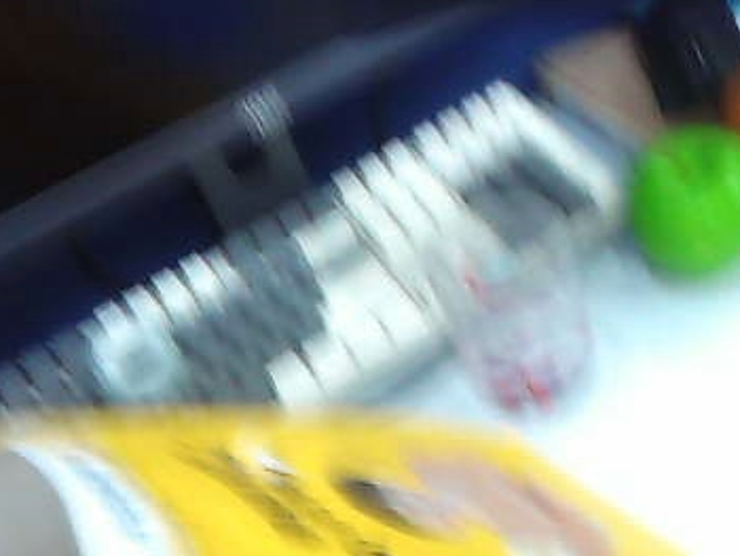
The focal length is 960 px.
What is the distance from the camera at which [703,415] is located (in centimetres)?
48.0

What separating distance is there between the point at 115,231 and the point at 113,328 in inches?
3.68

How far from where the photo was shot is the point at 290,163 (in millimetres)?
620

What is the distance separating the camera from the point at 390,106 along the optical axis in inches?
26.58

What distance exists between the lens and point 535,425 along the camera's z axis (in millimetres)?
508

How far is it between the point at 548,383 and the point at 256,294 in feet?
0.61

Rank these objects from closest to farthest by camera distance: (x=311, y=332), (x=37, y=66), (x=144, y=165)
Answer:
1. (x=37, y=66)
2. (x=144, y=165)
3. (x=311, y=332)

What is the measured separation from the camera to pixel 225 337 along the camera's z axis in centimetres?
56.6

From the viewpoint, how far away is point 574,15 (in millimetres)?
709

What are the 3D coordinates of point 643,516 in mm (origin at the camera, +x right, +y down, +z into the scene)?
(132, 115, 449)

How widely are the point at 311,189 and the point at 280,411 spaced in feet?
0.56

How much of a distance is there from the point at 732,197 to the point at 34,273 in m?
0.42

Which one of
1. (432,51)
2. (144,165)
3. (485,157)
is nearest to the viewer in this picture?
(144,165)

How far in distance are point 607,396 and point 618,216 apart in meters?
0.12

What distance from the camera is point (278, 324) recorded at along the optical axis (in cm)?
56.3

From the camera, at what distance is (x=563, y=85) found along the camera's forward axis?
689 mm

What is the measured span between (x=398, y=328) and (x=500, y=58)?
0.842 feet

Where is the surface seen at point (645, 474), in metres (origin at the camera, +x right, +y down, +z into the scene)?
(0.137, 0.098, 0.465)

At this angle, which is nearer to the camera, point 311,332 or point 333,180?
point 311,332

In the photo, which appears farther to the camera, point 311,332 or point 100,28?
point 311,332

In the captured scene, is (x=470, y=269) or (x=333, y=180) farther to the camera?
(x=333, y=180)

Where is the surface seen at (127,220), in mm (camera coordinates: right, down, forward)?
(-156, -36, 639)

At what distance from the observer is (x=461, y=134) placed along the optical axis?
0.62 m
